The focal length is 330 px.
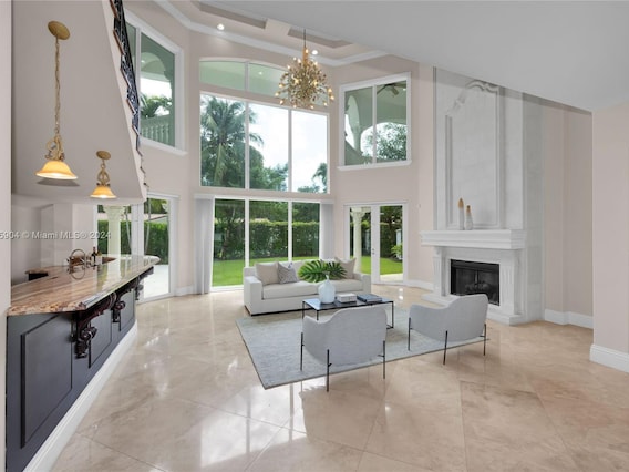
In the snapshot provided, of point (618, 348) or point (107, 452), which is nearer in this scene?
point (107, 452)

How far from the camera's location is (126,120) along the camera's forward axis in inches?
112

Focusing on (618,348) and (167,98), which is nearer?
(618,348)

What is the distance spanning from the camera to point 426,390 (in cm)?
302

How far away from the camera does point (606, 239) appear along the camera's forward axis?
3.48 m

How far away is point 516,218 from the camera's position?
537 cm

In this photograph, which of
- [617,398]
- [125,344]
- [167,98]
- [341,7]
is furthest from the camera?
[167,98]

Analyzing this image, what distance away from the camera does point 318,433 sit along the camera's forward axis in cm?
241

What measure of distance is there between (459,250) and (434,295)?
1067 mm

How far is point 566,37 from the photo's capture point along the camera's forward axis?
6.81ft

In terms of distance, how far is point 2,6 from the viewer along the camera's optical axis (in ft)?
5.68

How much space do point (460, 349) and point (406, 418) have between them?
71.0 inches

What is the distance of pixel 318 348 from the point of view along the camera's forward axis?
125 inches

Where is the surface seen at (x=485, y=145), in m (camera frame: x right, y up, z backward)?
(3.14, 1.65, -5.92)

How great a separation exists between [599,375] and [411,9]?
3.88 metres

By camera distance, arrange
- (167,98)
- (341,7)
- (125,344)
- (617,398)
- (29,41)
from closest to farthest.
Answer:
(341,7) → (29,41) → (617,398) → (125,344) → (167,98)

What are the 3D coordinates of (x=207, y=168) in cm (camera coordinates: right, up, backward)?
(-258, 162, -801)

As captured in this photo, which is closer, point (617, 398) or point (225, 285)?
point (617, 398)

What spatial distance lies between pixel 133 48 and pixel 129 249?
3937mm

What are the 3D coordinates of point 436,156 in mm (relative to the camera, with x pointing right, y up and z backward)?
(2681, 1729, -7087)

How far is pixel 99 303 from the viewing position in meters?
2.69

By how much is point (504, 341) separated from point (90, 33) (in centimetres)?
530

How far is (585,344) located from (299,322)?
390 centimetres
